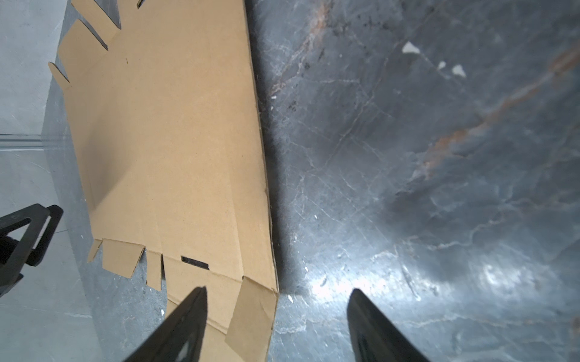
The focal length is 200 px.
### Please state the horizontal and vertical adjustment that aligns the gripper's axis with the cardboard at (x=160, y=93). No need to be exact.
To point right at the cardboard at (x=160, y=93), I need to shift 13 cm to the left and 7 cm up.

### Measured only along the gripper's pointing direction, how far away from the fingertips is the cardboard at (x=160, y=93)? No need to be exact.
The approach depth from the fingertips to the cardboard at (x=160, y=93) is about 18 cm.

